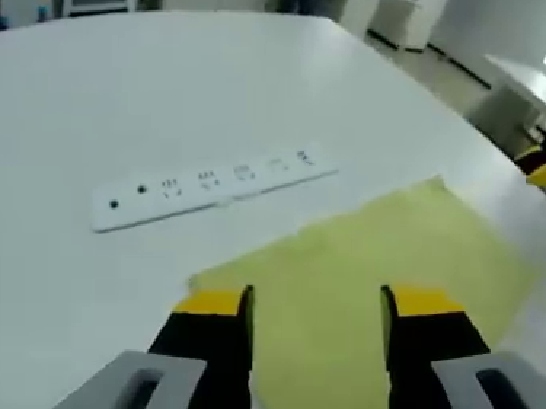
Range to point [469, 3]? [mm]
3147 millimetres.

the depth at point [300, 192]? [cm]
34.0 centimetres.

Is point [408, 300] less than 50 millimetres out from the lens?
No.

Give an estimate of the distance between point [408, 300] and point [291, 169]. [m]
0.280 metres.

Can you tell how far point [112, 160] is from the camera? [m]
0.305 metres.

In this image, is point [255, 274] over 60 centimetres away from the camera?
No.

